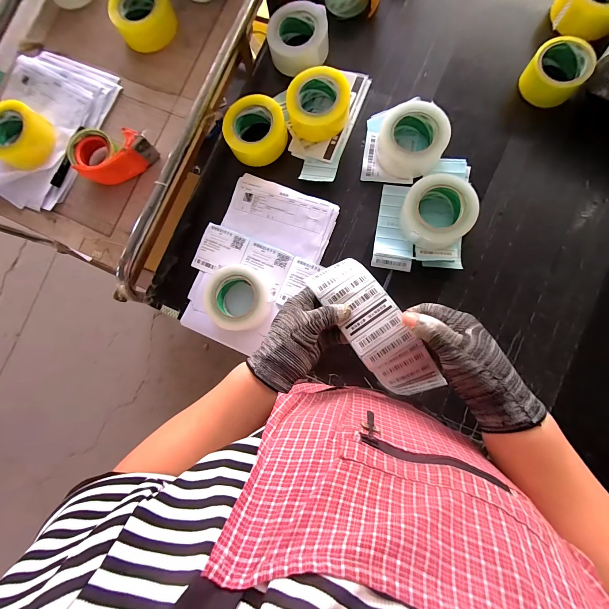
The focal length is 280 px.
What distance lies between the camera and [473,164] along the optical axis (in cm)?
55.0

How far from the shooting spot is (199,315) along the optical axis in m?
0.582

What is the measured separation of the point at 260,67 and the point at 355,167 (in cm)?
32.2

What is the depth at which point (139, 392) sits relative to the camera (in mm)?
1454

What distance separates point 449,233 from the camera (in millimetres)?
492

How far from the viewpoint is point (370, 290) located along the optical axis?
344 millimetres

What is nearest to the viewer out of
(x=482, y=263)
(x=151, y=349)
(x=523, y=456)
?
(x=523, y=456)

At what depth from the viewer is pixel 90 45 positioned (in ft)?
2.066

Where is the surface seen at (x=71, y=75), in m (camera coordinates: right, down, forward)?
(-0.494, -0.485, 0.599)

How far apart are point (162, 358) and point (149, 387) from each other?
0.181 m

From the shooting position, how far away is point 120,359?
1.589 metres

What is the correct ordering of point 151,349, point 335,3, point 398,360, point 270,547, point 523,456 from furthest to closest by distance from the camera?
point 151,349 → point 335,3 → point 398,360 → point 523,456 → point 270,547

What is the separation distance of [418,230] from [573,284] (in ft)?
0.945

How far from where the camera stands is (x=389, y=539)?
0.178m

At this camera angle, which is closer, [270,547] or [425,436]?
[270,547]

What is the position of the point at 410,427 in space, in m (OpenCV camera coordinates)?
(0.111, 0.129, 0.296)

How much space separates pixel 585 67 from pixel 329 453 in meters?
0.777

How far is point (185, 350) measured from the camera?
1.425 m

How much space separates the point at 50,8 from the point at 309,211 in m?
0.771

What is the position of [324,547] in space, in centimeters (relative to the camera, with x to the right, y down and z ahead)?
(1.2, 14.9, 17.4)

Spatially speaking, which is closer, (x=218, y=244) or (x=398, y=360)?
(x=398, y=360)

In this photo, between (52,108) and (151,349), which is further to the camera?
(151,349)

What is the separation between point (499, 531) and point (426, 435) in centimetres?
10.0
